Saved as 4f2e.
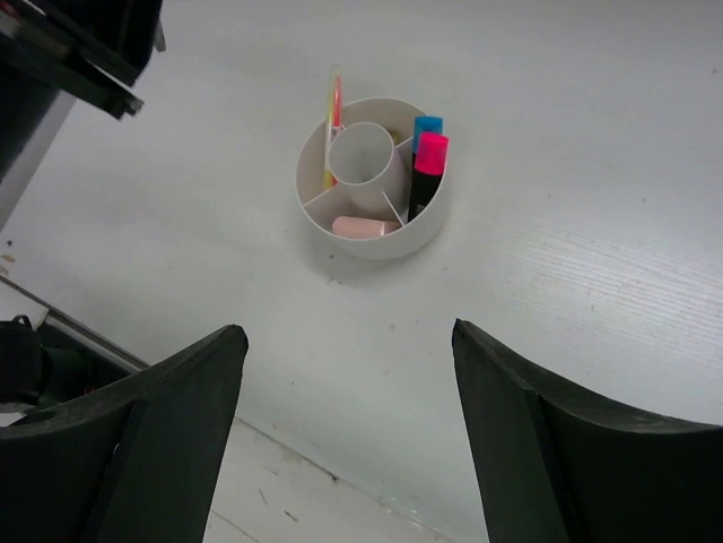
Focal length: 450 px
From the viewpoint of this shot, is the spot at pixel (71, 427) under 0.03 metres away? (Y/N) N
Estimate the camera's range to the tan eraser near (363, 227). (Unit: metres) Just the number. 0.434
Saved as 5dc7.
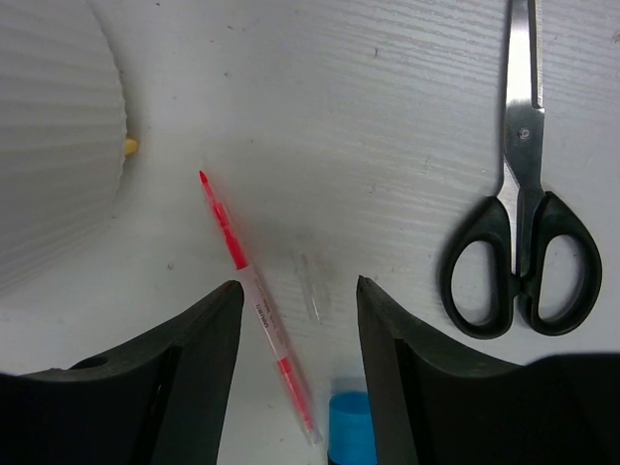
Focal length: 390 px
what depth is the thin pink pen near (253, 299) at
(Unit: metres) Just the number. 0.183
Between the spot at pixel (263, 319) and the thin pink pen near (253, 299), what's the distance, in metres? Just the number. 0.012
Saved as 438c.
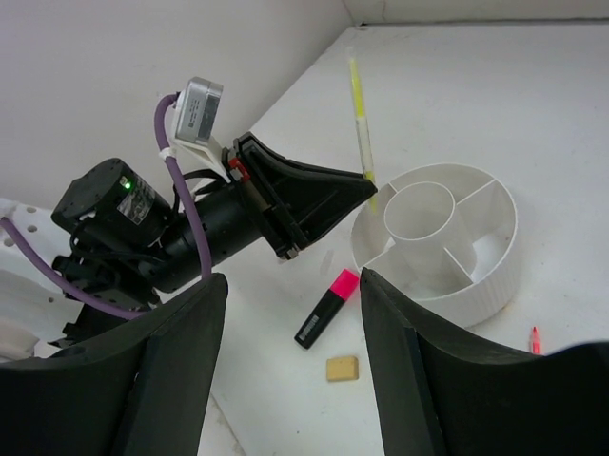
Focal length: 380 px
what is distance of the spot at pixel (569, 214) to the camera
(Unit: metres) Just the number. 0.373
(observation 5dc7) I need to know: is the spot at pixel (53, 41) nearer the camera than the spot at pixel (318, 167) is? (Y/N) Y
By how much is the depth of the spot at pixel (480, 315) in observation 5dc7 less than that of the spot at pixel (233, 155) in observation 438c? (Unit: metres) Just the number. 0.107
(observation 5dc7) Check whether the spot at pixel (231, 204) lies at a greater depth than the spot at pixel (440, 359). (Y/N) Y
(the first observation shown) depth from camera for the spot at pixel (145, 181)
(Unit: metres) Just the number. 0.617
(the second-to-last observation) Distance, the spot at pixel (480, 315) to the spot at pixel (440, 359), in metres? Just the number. 0.115
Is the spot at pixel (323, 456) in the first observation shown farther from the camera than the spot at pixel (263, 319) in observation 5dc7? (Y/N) Y
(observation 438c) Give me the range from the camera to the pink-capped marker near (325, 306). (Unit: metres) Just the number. 0.442
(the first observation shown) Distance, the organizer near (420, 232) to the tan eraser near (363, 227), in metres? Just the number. 0.057
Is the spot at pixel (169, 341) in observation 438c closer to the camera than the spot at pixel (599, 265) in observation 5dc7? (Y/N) Y
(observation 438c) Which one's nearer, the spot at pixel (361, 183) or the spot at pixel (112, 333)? spot at pixel (112, 333)
